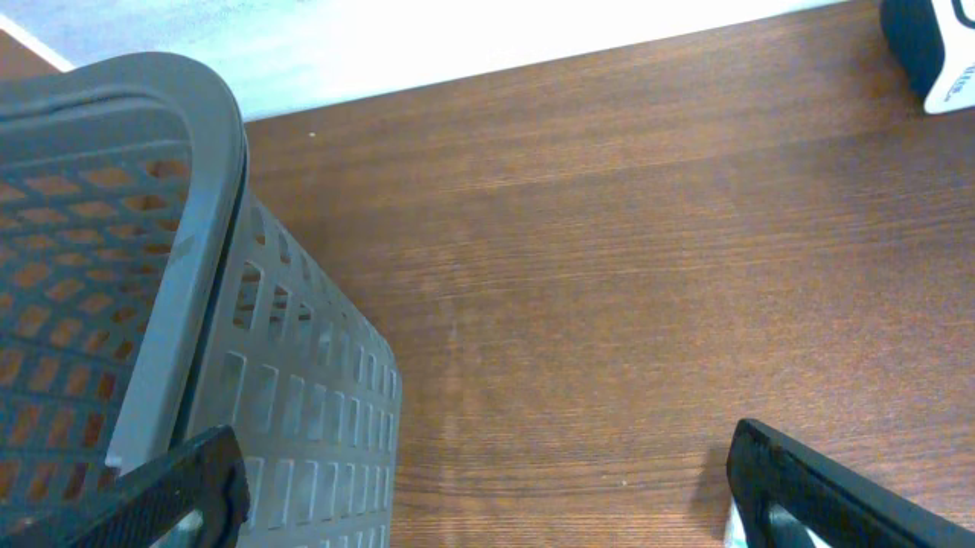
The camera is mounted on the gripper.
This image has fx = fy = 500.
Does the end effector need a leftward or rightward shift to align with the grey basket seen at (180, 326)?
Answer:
The side of the gripper that the grey basket is on is the left.
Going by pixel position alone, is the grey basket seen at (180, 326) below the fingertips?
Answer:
No.
